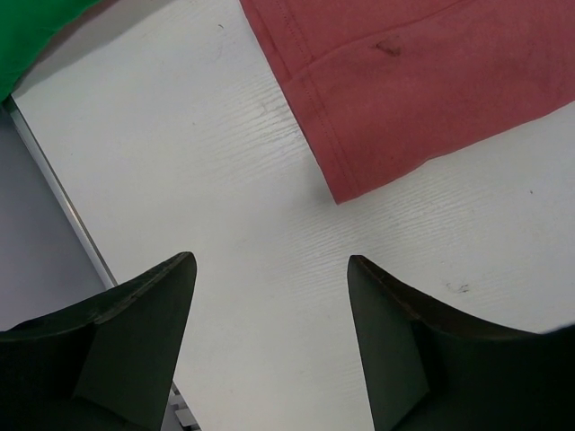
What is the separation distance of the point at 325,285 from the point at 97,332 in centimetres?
23.2

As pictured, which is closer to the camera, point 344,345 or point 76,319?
point 76,319

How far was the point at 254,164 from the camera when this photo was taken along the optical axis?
0.907ft

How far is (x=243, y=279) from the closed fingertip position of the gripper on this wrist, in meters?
0.163

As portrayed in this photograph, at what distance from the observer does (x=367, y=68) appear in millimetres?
237

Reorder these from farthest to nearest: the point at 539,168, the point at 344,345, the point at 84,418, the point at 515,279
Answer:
the point at 344,345, the point at 515,279, the point at 539,168, the point at 84,418

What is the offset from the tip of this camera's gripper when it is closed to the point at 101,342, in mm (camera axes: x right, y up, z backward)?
(-35, -10, 73)

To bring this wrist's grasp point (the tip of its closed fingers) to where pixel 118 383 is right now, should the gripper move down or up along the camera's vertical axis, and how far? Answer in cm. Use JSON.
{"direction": "down", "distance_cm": 2.2}

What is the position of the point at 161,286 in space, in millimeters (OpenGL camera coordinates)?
(-39, -21, -113)

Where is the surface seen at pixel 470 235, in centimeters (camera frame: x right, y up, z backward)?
(13.9, -1.1, -25.9)

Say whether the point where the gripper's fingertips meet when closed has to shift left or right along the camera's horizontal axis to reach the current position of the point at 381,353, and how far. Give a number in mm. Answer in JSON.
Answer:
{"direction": "right", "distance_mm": 34}

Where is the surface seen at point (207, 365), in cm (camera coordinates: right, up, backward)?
(-7.4, -14.1, -34.0)

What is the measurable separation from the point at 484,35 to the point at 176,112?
0.222m

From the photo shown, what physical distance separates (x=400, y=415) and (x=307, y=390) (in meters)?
0.263

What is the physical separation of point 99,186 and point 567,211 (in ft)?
1.208

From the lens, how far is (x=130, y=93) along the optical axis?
0.919ft

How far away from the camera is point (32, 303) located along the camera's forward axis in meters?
0.317

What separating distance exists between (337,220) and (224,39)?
15.9cm

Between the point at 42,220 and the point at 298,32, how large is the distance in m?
0.310

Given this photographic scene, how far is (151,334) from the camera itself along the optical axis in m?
0.105

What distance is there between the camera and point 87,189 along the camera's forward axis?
312 millimetres

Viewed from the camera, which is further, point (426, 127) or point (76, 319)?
point (426, 127)

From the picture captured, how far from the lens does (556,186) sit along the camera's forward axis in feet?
0.785

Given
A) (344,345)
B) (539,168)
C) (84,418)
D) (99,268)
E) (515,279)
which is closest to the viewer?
(84,418)

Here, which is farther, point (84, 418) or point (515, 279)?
point (515, 279)

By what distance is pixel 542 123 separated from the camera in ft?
0.757

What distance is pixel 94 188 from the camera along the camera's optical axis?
31.0cm
